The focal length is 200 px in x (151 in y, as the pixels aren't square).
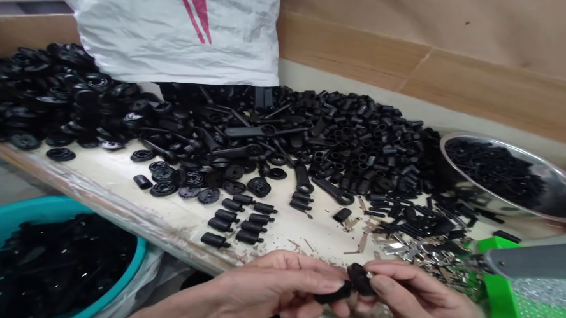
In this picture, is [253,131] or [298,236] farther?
[253,131]

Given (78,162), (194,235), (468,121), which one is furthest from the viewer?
(468,121)

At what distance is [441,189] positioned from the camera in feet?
1.36

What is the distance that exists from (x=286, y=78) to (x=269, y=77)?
0.18 meters

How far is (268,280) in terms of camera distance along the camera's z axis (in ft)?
0.50

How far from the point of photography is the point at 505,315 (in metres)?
0.23

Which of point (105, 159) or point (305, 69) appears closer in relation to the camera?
point (105, 159)

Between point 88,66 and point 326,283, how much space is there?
1.898ft

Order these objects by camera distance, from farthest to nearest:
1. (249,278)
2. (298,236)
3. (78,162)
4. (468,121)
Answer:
1. (468,121)
2. (78,162)
3. (298,236)
4. (249,278)

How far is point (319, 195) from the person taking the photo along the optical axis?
1.172 ft

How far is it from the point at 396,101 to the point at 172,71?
50.8cm

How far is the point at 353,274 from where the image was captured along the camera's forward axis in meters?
0.17

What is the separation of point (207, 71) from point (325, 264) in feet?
1.50

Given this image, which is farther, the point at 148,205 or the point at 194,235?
the point at 148,205

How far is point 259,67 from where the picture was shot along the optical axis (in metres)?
0.44

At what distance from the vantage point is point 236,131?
363 mm

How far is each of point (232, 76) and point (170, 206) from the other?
0.35 meters

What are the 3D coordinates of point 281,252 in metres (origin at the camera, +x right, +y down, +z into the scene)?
(-0.002, 0.130, 0.195)

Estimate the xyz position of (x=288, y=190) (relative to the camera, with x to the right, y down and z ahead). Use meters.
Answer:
(0.009, 0.077, 0.356)

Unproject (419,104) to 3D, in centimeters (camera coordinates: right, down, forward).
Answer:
(33.5, -17.2, 51.6)

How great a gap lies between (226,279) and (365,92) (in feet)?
1.95

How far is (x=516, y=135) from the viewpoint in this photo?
0.47 metres

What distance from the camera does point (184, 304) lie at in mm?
149
